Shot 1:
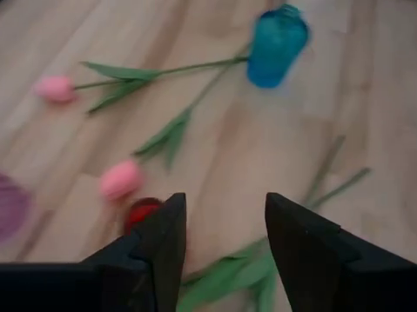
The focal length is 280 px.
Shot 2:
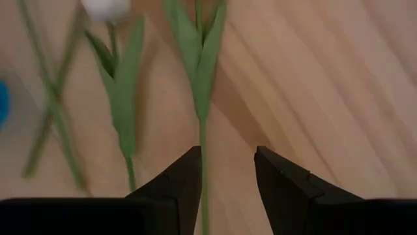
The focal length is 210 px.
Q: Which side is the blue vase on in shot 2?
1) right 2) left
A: 2
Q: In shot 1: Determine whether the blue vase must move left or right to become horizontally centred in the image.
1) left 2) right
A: 1
